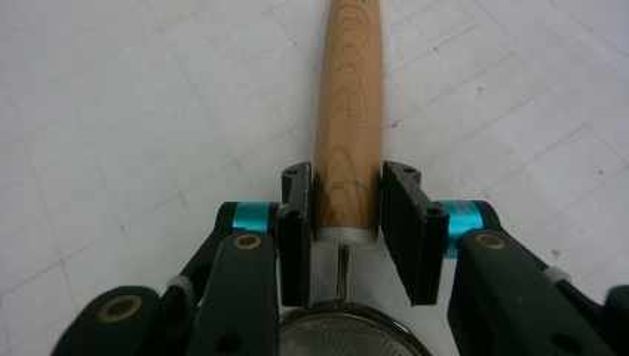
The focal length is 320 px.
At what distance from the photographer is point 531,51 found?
128 mm

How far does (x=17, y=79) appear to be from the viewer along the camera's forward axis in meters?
0.144

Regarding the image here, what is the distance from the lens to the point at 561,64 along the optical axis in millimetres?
125

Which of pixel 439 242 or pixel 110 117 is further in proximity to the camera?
pixel 110 117

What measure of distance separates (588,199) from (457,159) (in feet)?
0.143

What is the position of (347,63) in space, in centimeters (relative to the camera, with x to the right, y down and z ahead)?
(1.1, -3.6, 10.2)

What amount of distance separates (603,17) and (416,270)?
14.1 cm

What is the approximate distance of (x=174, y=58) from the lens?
14.1 cm

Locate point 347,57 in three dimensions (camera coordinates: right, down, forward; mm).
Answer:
(11, -38, 102)

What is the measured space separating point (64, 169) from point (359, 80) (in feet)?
0.394

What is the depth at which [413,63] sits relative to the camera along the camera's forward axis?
131 mm

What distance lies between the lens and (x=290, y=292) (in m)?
0.073

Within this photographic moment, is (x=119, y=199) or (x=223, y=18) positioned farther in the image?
(x=223, y=18)

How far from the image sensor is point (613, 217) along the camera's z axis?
0.105 metres

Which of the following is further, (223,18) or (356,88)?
(223,18)

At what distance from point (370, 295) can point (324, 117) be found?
5.9 cm

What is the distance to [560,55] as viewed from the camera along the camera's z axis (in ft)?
0.415

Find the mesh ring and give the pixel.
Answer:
(344,334)
